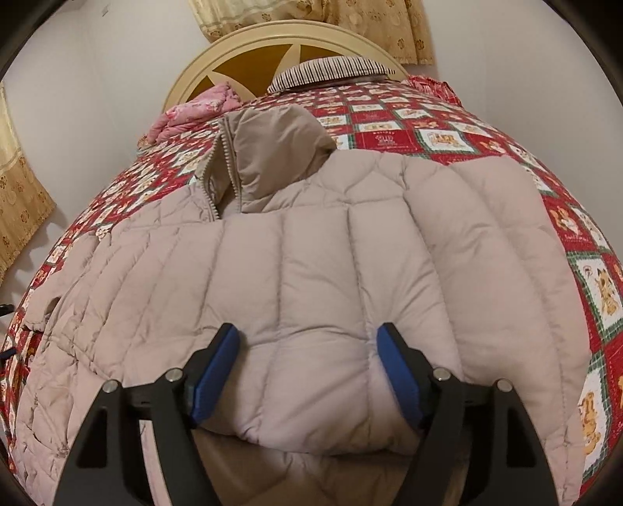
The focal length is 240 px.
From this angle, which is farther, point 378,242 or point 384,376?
point 378,242

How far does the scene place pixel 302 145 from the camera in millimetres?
203

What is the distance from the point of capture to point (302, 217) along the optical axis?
17.7cm

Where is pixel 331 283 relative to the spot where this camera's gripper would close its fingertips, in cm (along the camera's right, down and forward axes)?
(1.3, -2.6, 0.4)

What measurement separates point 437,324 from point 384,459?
2.83 inches

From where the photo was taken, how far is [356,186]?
0.20 m

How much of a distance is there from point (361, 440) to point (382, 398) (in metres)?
0.02

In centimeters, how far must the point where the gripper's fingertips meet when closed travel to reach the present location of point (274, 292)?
2.9

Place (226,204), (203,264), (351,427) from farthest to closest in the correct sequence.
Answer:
1. (226,204)
2. (203,264)
3. (351,427)

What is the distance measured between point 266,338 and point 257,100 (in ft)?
4.58

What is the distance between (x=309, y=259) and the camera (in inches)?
5.74

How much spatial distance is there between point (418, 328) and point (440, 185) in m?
0.11

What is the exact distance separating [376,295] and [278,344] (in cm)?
5.8

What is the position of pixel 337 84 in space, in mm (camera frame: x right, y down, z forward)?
(143, -842, 879)

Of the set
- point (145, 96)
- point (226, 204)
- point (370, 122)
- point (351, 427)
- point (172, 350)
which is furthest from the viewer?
point (145, 96)

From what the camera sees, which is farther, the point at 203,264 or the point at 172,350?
the point at 203,264

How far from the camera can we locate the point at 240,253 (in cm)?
16.2

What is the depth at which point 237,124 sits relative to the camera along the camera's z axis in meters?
0.17

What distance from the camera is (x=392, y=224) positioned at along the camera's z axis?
155mm

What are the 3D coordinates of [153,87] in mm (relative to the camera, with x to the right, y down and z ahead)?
(-1147, -1323, 1128)

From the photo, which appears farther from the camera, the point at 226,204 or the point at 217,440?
the point at 226,204

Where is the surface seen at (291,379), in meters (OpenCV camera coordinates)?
(-0.007, 0.051, 0.098)

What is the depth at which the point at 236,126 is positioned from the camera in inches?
6.84

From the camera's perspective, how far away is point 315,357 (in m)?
0.10

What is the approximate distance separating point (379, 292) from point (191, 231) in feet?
0.54

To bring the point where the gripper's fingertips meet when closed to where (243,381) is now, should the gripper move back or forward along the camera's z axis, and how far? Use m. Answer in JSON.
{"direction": "back", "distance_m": 0.028}

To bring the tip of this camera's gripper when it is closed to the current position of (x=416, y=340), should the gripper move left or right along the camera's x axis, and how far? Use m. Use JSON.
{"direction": "right", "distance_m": 0.053}
